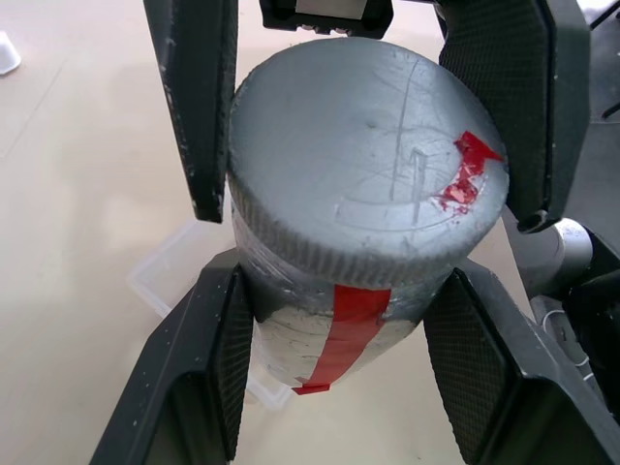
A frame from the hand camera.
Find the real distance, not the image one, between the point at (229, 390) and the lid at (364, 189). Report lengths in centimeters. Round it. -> Best guess: 4 centimeters.
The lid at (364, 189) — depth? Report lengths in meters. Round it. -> 0.06 meters from the camera.
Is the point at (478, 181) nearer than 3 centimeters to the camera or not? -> no
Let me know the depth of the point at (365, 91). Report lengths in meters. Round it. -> 0.06 meters or so.
